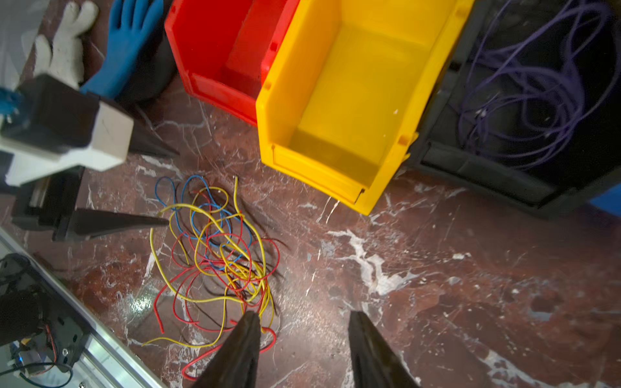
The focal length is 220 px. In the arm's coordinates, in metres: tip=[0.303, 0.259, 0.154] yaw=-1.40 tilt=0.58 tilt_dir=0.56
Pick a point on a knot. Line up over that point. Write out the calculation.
Knot: at (219, 255)
Where the gripper would land: (337, 256)
Offset right in the image ≈ -0.145 m
Offset up in the image ≈ -0.007 m
Image right, in the arm's axes = (cos(yaw), sin(yaw)) = (cos(-1.40), sin(-1.40)) = (0.170, -0.985)
Image up, in the arm's axes = (-sin(yaw), cos(yaw)) = (0.985, 0.170)
Move = offset right × image right + offset up × image up = -0.145 × (0.170, -0.985) + (-0.007) × (0.985, 0.170) = (-0.032, 0.142) m
Target = tip + move = (0.303, 0.259) + (-0.032, 0.142) = (0.271, 0.401) m
Length of the move = √((-0.032)² + 0.142²) = 0.146 m
Already lined up (within 0.02 m)? 0.146 ≥ 0.02, so no
